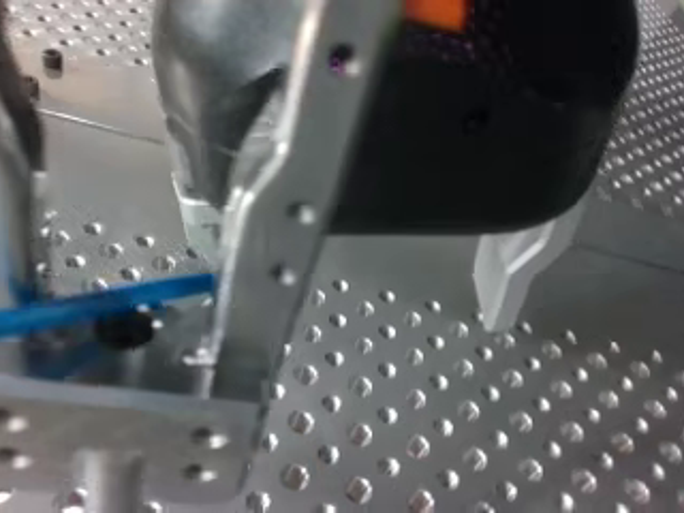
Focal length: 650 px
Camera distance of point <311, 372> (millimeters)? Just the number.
227
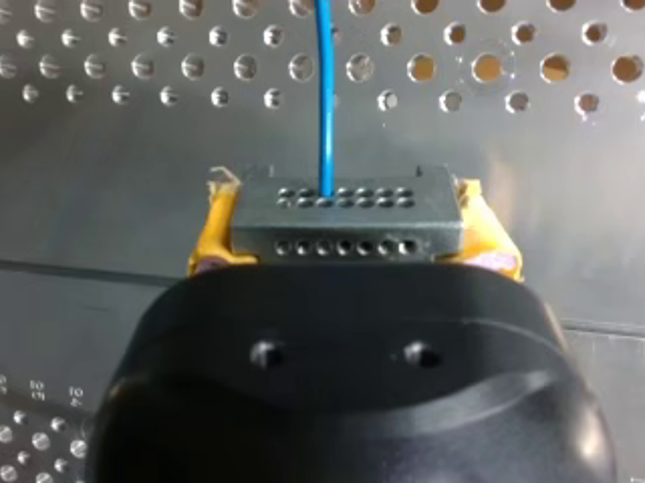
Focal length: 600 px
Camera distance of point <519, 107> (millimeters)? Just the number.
188
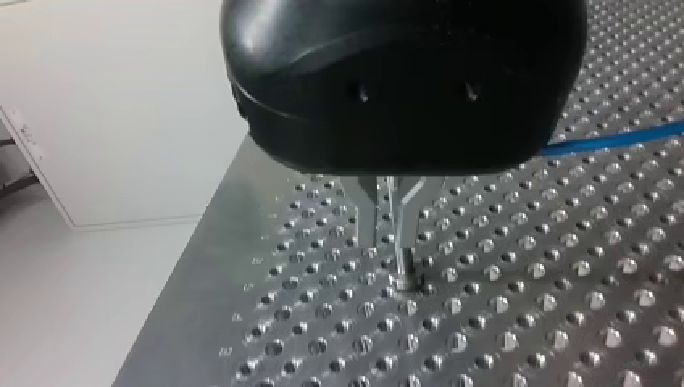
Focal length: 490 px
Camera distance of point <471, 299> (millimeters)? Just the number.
226
